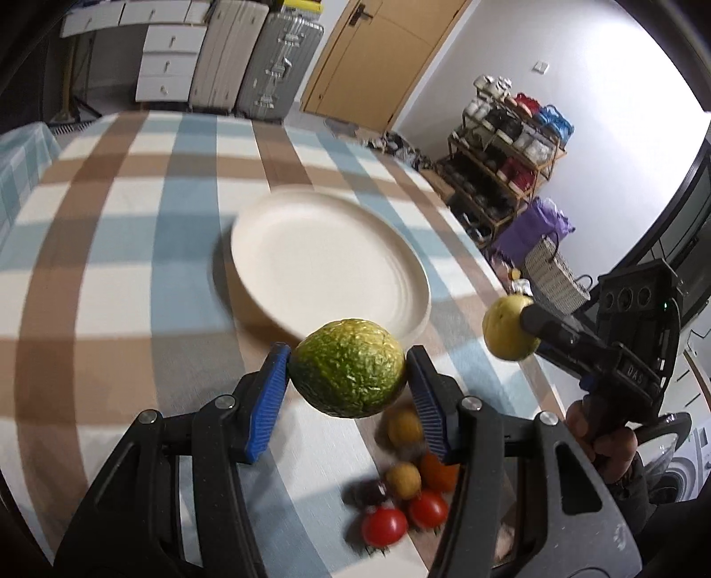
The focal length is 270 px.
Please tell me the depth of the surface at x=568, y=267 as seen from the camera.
45.5 inches
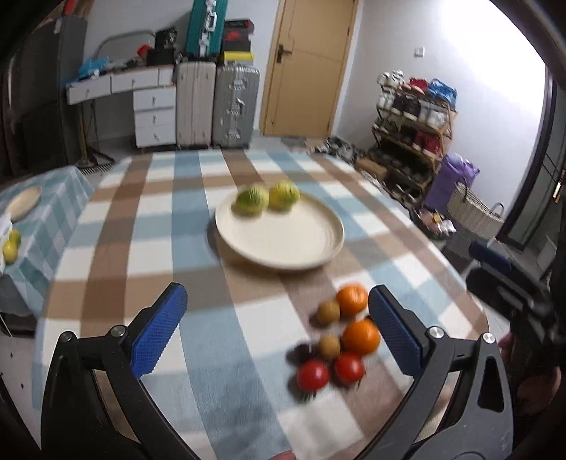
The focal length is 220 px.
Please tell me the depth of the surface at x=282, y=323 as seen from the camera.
9.1 inches
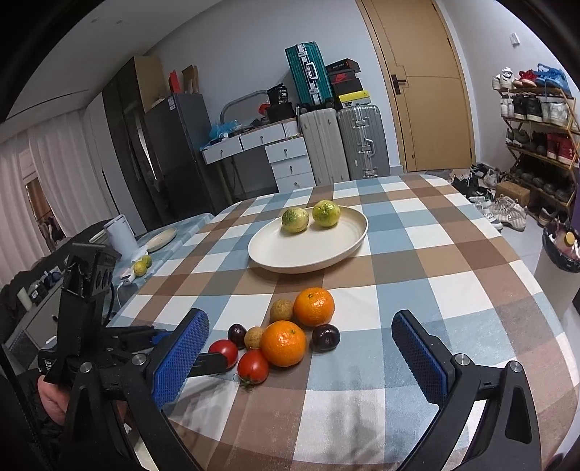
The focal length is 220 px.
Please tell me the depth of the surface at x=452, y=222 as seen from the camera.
12.5 inches
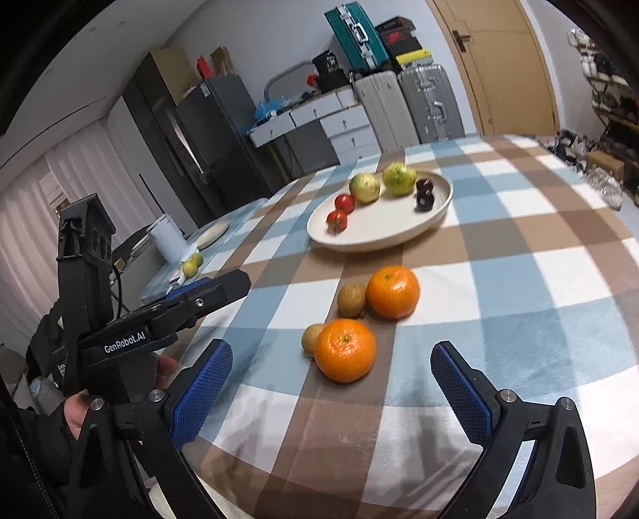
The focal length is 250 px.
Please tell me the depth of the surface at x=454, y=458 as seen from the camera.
3.7 inches
